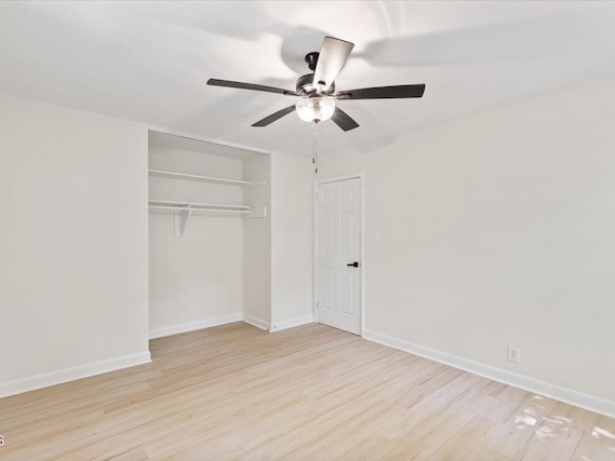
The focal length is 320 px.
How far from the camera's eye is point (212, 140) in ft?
12.5

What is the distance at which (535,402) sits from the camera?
8.09 ft

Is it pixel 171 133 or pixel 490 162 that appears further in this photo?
pixel 171 133

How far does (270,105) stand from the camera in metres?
2.81

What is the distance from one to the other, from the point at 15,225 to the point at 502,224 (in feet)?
13.5

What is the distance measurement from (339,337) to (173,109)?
3130mm

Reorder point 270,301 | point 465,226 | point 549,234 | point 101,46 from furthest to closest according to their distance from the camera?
point 270,301
point 465,226
point 549,234
point 101,46

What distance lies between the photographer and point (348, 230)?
419 cm

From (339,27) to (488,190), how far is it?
2.01 meters

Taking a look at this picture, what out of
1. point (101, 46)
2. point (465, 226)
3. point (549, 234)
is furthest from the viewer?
point (465, 226)

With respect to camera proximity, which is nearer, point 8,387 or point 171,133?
point 8,387

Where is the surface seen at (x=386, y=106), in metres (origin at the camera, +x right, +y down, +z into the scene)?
(0.70, -1.10, 2.82)

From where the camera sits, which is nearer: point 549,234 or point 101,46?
point 101,46

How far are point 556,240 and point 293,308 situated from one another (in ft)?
10.2

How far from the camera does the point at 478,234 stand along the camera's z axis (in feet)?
9.76

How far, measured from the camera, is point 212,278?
4.56 meters

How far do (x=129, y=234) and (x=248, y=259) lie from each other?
1.82 meters

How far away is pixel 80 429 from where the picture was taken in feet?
7.22

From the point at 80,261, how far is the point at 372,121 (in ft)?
9.97

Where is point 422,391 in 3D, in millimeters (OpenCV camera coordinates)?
(957, 1343, 2662)

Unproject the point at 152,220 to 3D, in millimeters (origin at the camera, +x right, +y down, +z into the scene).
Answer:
(-1944, -123, 4084)

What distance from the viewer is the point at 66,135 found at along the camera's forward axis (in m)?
2.89

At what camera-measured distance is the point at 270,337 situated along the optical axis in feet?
13.3
